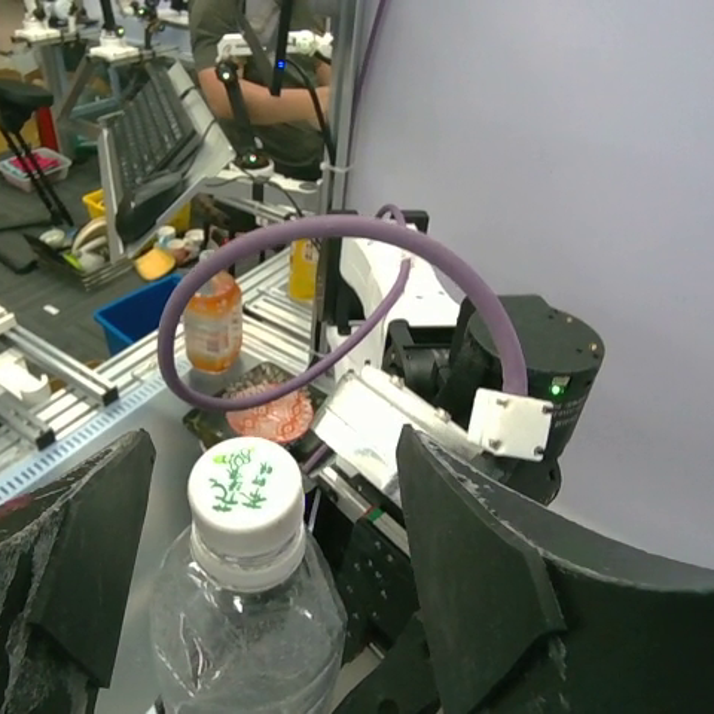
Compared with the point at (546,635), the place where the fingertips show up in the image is higher.
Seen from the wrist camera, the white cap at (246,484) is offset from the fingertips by 7 millimetres left.
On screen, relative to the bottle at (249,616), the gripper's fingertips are higher.
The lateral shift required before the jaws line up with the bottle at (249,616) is 7 millimetres left.
